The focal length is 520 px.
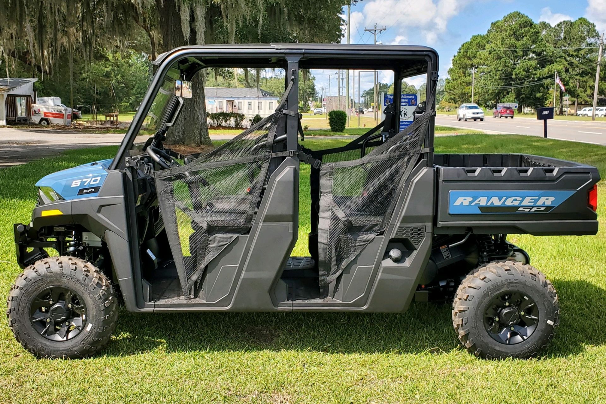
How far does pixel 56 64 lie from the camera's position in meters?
20.8

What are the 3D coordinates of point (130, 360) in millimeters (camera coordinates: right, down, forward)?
(-1116, 1022, 3363)

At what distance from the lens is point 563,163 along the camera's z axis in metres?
3.89

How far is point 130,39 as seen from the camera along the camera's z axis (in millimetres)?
16547

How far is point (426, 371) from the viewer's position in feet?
10.8

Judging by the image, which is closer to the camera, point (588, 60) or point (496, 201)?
point (496, 201)

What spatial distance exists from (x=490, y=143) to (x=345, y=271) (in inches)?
629

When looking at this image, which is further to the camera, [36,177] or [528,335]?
[36,177]

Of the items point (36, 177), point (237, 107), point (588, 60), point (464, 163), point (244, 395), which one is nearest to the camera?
point (244, 395)

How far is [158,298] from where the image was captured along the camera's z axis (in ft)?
11.2

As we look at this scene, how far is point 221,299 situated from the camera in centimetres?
330

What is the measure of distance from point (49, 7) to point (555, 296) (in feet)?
41.0

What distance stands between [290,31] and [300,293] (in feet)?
43.1

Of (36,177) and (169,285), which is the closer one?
(169,285)

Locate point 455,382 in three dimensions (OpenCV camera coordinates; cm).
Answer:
(92, 109, 314)

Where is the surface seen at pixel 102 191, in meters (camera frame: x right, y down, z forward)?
(-1.25, -0.07, 3.23)

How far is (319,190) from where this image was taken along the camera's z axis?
3629 mm

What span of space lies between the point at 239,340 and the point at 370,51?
2151mm

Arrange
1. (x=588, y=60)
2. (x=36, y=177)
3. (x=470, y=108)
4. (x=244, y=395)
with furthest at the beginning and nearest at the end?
(x=588, y=60), (x=470, y=108), (x=36, y=177), (x=244, y=395)

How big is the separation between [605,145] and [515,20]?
6321cm

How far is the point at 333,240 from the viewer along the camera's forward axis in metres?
3.29

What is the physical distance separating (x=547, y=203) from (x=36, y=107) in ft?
115

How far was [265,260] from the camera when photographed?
3.25 metres
